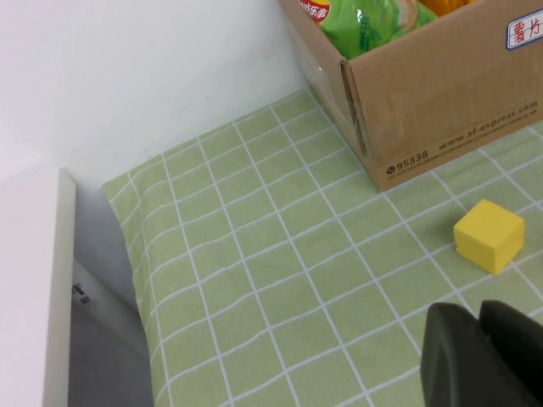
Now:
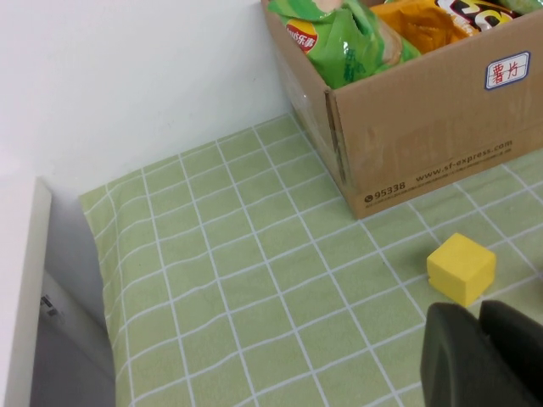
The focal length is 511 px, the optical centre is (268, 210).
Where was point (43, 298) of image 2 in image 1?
[75, 286]
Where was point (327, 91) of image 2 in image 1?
[342, 62]
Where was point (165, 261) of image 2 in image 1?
[190, 244]
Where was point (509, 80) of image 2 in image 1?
[531, 39]
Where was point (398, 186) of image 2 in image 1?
[420, 156]
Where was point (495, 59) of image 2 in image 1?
[515, 17]
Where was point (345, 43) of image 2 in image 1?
[359, 11]
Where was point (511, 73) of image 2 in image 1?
[533, 31]
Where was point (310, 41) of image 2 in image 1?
[323, 11]
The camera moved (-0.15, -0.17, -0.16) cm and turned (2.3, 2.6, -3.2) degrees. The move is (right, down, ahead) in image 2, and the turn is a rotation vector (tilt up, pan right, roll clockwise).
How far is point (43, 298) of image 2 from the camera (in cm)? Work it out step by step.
Same point in image 1: (75, 286)
Lens distortion: small
Corrected for the turn = (75, 286) rotated by (-2.3, -2.6, 3.2) degrees = (42, 297)
Shift in x = 42 - 43 = -1 px, too small to triangulate
Depth: about 65.4 cm
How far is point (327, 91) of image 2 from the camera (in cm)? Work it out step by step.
Same point in image 1: (342, 62)
Lens distortion: small
Corrected for the turn = (342, 62) rotated by (-2.3, -2.6, 3.2) degrees = (325, 88)
Shift in y = 88 - 91 = -3 px, too small to triangulate
Depth: about 38.4 cm
